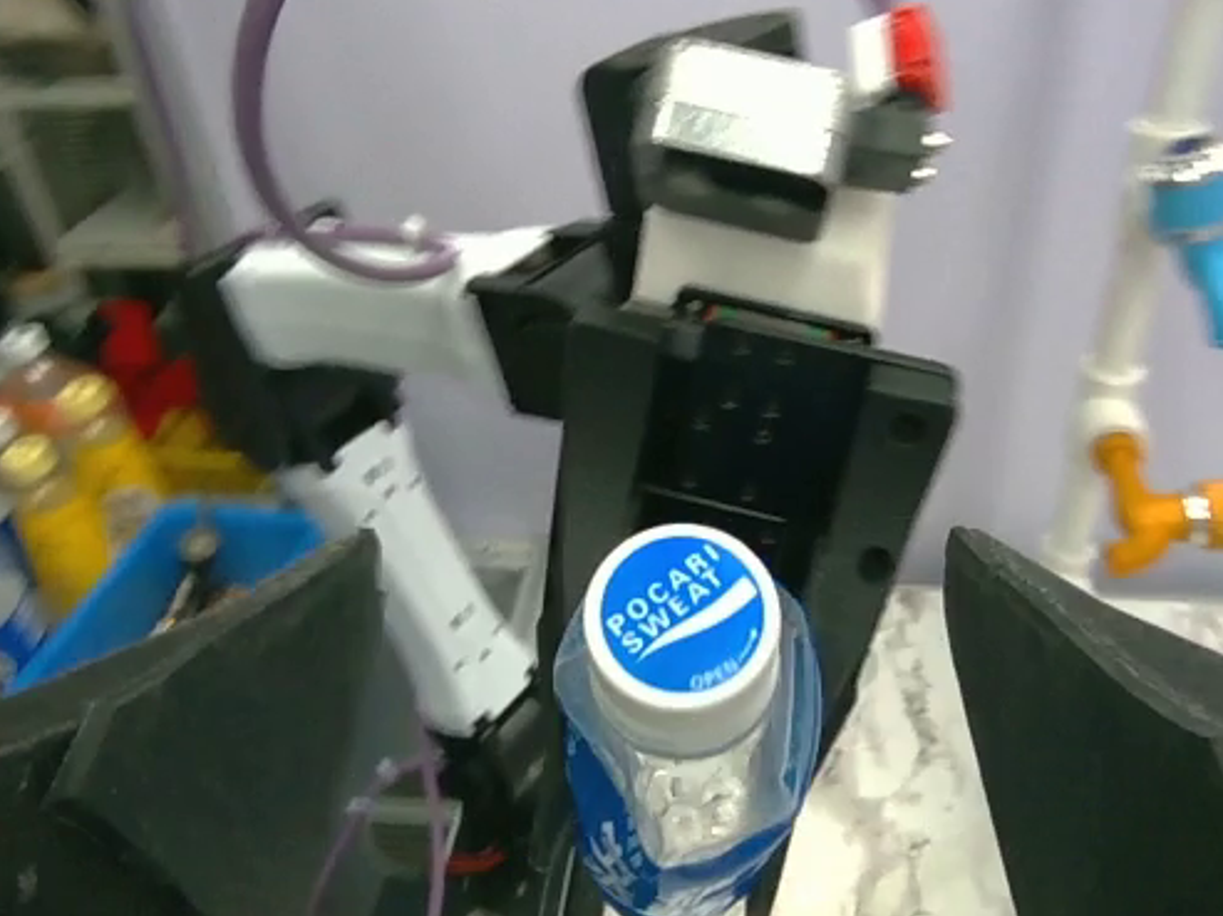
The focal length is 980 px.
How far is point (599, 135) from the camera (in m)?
0.304
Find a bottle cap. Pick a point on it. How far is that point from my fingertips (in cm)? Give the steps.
Where the fingertips would meet: pixel (661, 554), depth ~ 14.9 cm
Bottle cap: pixel (683, 614), depth ~ 14.1 cm
Forward = object depth - fingertip depth = 14.1 - 14.9 = -0.8 cm
Right of the fingertips ~ 0.3 cm
Down from the fingertips ~ 0.8 cm
Distance = sqrt(forward**2 + right**2 + down**2) = sqrt((-0.8)**2 + 0.3**2 + 0.8**2) = 1.2 cm
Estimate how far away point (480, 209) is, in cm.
73.9
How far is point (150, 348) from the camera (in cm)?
212.2
